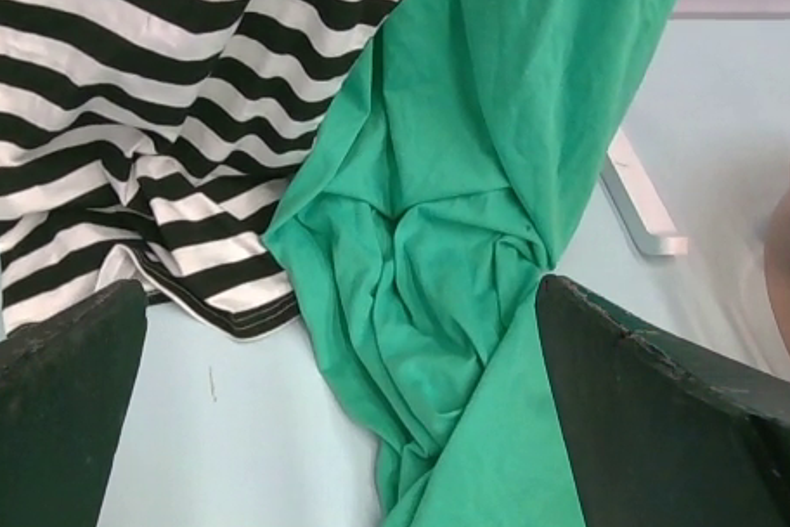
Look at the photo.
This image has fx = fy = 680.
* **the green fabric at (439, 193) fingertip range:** 13.2 in.
